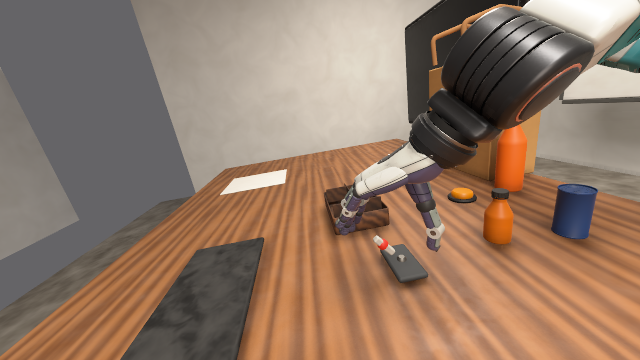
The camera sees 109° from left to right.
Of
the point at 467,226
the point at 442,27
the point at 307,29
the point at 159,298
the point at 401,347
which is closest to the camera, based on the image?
the point at 401,347

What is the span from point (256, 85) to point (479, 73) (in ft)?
11.50

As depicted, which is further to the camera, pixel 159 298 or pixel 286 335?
pixel 159 298

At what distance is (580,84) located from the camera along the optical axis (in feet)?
6.99

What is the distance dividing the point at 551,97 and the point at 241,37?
3.67 m

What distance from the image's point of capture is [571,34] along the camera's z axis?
153 mm

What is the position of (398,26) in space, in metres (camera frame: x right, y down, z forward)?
(1.105, -2.161, 3.267)

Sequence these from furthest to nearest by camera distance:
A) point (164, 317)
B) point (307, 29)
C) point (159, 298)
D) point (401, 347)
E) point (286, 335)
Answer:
point (307, 29) > point (159, 298) > point (164, 317) > point (286, 335) > point (401, 347)

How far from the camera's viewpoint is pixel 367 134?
3653 millimetres

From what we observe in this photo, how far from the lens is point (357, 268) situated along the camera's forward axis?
0.51 meters

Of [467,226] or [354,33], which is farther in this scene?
[354,33]

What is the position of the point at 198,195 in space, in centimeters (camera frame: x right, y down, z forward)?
(-66.1, 8.4, 126.2)

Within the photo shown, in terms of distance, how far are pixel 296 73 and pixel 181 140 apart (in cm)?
193.0

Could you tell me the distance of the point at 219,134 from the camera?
341.7 centimetres

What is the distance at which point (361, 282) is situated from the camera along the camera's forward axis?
47.2cm

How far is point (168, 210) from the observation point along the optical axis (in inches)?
137.65

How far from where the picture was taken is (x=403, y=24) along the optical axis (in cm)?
326.7

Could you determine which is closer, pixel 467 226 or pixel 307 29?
pixel 467 226

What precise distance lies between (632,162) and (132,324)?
3910mm

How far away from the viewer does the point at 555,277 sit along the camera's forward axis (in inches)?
16.17

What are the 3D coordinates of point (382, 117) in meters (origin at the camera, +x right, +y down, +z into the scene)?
(0.970, -0.970, 3.603)

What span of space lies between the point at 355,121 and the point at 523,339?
345.1cm

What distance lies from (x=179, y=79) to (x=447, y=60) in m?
3.81
